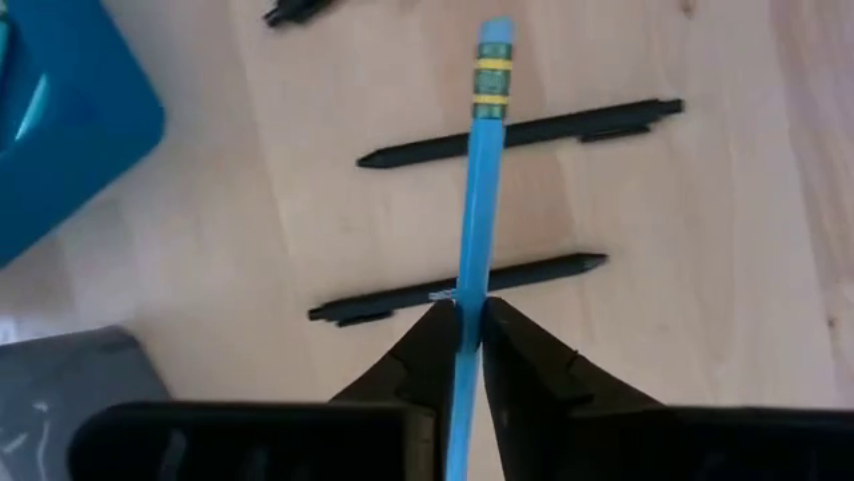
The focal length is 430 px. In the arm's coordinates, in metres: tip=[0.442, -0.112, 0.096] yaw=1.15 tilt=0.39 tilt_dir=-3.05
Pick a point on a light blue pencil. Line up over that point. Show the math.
Light blue pencil: at (473, 226)
Going straight down, the gripper lands at: (493, 282)
Offset right in the picture: about 0.002 m
Offset up in the picture: about 0.023 m
Picture right, in the arm's axes = (cos(yaw), sin(yaw)) = (cos(1.15), sin(1.15)) = (0.408, 0.913)
Picture up, in the arm's axes = (-sin(yaw), cos(yaw)) = (-0.913, 0.408)
Move = offset right * picture right + offset up * picture up = 0.002 * (0.408, 0.913) + 0.023 * (-0.913, 0.408) = (-0.020, 0.011) m
Goal = tip + move = (0.442, -0.112) + (-0.020, 0.011) = (0.422, -0.101) m
Distance to move = sqrt((-0.020)^2 + 0.011^2) = 0.023 m
Lined up before moving (within 0.02 m)? 0.023 >= 0.02, so no
